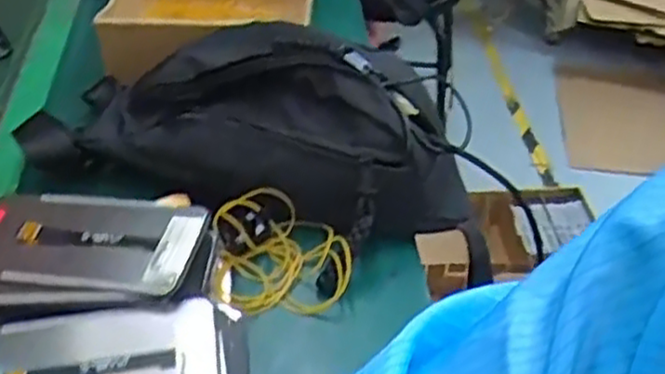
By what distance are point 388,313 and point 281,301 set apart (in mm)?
74

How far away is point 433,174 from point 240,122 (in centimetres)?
15.0

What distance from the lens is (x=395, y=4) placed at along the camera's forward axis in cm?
90.0

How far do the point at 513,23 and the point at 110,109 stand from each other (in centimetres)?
172.1

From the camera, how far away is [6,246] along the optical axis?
0.480m

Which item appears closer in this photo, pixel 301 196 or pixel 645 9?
pixel 301 196

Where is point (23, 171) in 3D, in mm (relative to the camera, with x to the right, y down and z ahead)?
(-239, -12, 578)

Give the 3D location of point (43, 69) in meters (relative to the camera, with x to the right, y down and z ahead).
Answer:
(-0.270, -0.110, 0.696)

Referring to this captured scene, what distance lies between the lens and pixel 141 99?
0.598 m

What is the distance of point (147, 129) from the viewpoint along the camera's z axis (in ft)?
1.908

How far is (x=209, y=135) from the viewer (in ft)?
1.849

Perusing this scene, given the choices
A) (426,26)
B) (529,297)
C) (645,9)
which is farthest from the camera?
(645,9)

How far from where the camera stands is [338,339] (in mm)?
499

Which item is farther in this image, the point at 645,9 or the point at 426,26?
the point at 645,9

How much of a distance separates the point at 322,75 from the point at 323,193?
3.38 inches

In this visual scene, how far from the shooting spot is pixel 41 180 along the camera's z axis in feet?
1.896

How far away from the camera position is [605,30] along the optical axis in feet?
6.977

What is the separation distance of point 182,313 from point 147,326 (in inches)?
1.70

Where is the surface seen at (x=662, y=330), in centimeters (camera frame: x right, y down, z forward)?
(10.0, 4.3, 22.4)

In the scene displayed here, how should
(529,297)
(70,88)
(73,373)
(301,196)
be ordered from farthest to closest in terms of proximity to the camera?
1. (70,88)
2. (301,196)
3. (73,373)
4. (529,297)

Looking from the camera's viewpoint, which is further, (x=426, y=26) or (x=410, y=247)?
(x=426, y=26)

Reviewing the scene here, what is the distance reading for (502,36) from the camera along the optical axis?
221.9 centimetres

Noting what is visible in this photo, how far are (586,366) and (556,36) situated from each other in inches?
77.83
